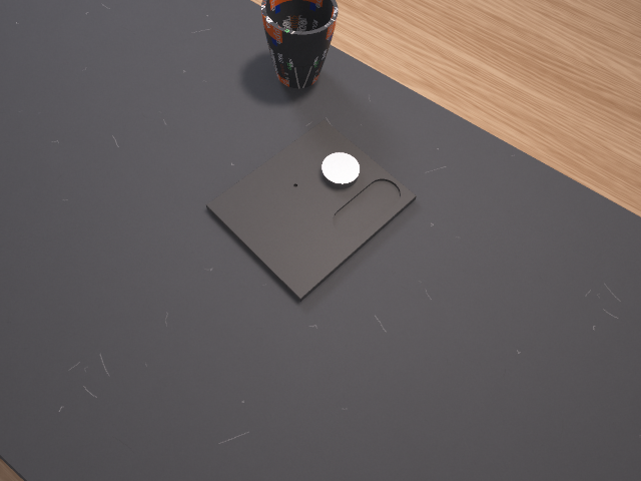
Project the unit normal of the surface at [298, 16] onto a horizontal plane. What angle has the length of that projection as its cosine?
9°.
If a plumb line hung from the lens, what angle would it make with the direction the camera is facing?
28°.
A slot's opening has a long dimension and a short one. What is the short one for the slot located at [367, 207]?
0.037 metres.
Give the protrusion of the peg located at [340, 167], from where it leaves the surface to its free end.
0.010 metres.
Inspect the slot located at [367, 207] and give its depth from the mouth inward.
0.003 metres.
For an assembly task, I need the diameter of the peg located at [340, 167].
0.041 metres.
